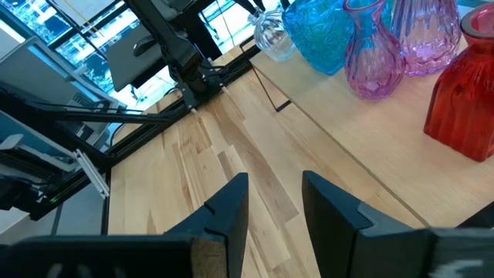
What's the approach-axis offset to the vase at column 374, row 61 from the fingertips, in centimetres? Tell me briefly. -> 16.7 cm from the fingertips.
In the camera on the hand, the vase at column 374, row 61 is how much up or down from the gripper center line, in centimetres? Tell me briefly. -> A correction of 4.1 cm up.
Left or right: where is the vase at column 374, row 61 relative to the jaws? Tell me briefly. -> That's right.
